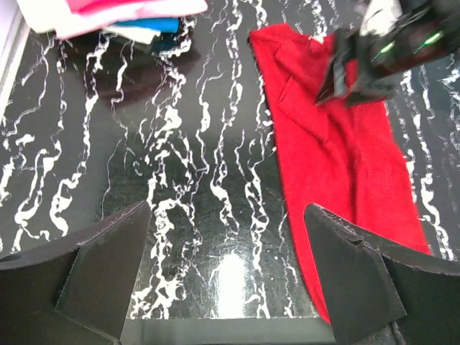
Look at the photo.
(1) How far do I need to slide sideways to line up with the red cloth @ (342, 163)?
a) right 192 mm b) left 192 mm
Solution: a
(2) How far ahead along the tool axis is the red cloth @ (342, 163) from the TCP?
a) 158 mm b) 101 mm c) 246 mm
Solution: c
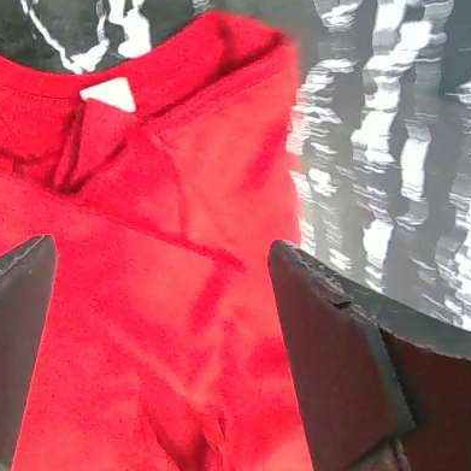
(3) How far do I need to slide sideways to line up with the small white label @ (113, 92)?
a) left 30 mm b) right 30 mm
Solution: a
(4) How far ahead along the tool axis is the red cloth @ (164, 200) from the TCP?
a) 51 mm b) 102 mm c) 25 mm d) 206 mm
Solution: b
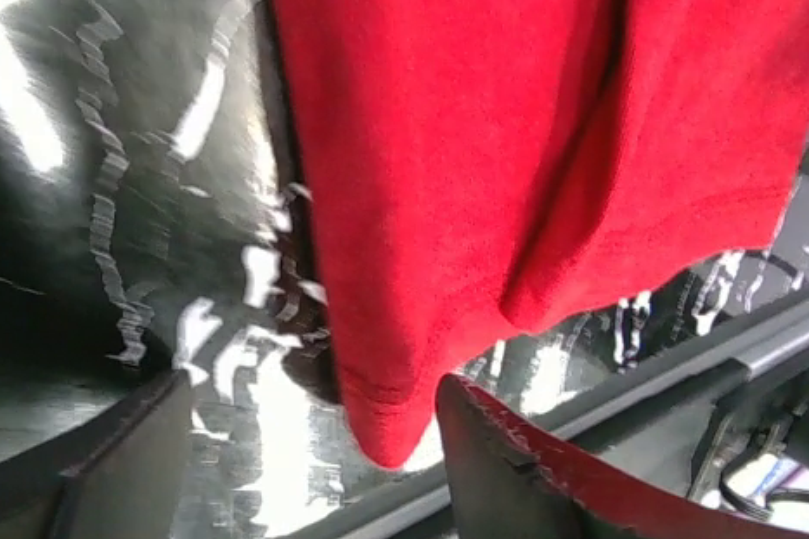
(5) How far do I need to slide sideways to line up with the red cloth @ (553, 89)?
a) right 58 mm b) left 58 mm
Solution: a
(6) How far ahead along the tool axis is the red cloth @ (553, 89) from the TCP?
a) 64 mm b) 133 mm c) 92 mm d) 193 mm
Solution: a
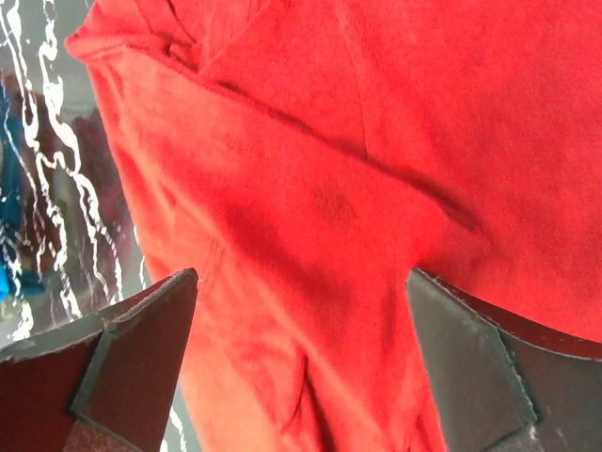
(7) How far do I need to slide sideways to line up with the red cloth @ (310, 150) (millimeters)? No need to be exact.
Solution: Right 5 mm
(8) How far ahead along the tool axis is the red cloth @ (310, 150) from the TCP?
a) 90 mm b) 14 mm c) 48 mm d) 26 mm
Solution: c
